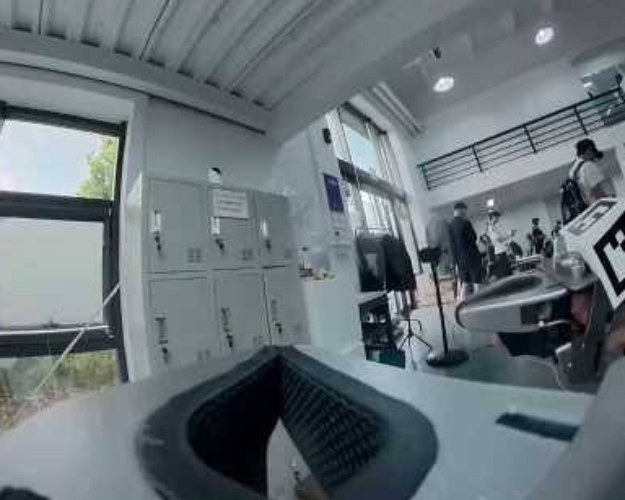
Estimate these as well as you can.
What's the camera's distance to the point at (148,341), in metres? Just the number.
0.801

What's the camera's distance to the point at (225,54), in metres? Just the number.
1.409

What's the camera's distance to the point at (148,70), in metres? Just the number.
1.214

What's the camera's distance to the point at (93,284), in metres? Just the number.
1.215

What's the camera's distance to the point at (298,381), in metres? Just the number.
0.097

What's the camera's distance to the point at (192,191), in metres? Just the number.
1.060

